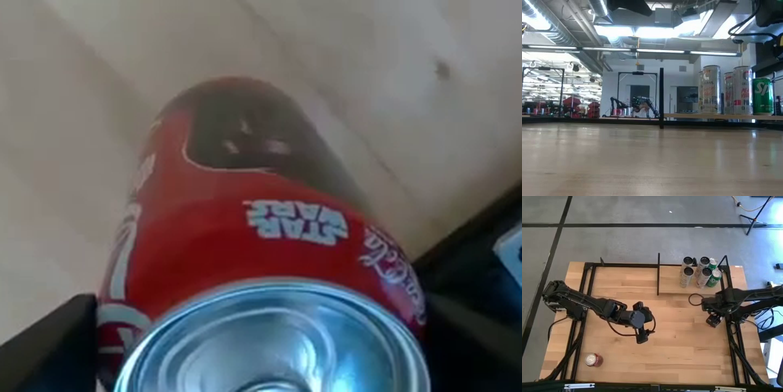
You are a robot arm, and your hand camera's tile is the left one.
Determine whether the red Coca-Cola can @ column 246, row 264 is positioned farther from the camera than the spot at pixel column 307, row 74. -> no
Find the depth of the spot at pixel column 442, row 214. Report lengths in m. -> 0.209 metres
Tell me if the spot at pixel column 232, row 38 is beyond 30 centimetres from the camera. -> no
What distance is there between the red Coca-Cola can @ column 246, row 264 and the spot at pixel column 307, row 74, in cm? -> 11.8 centimetres
